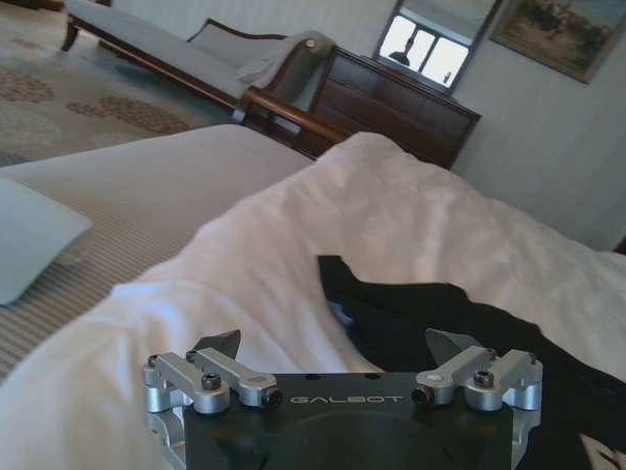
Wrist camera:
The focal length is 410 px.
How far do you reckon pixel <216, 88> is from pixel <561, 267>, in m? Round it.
roughly 2.56 m
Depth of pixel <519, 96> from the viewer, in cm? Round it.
roughly 314 cm
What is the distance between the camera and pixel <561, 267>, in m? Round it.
roughly 0.99 m
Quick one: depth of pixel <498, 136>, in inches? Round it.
roughly 128 in
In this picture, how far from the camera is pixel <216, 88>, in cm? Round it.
roughly 291 cm
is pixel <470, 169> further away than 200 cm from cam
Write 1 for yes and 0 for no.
1
